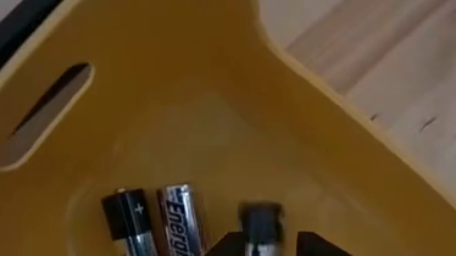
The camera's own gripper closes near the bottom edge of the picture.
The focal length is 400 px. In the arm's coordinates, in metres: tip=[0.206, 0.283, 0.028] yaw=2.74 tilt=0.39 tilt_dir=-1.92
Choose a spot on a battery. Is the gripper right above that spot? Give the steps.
Battery: at (126, 210)
Where the gripper would land: (267, 250)
Gap right in the picture ≈ -0.044 m
Gap up in the picture ≈ 0.011 m
Picture right, in the arm's axes = (cos(yaw), sin(yaw)) = (cos(2.74), sin(2.74)) = (-0.920, 0.391)
Picture up, in the arm's axes = (-sin(yaw), cos(yaw)) = (-0.391, -0.920)
Move = gap right · picture right + gap up · picture up = -0.044 · (-0.920, 0.391) + 0.011 · (-0.391, -0.920) = (0.036, -0.027) m
Goal = tip + move = (0.206, 0.283) + (0.036, -0.027) = (0.242, 0.256) m
Length of the move = √(0.036² + (-0.027)²) = 0.045 m
Lined up (within 0.02 m)? 0.045 ≥ 0.02, so no
